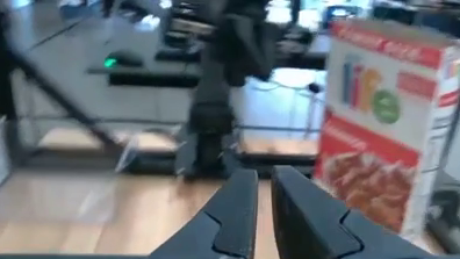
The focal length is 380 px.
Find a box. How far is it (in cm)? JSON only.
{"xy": [395, 63], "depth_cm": 50.4}
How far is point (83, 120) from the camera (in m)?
0.657
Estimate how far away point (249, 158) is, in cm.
78.8
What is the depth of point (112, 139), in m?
0.678
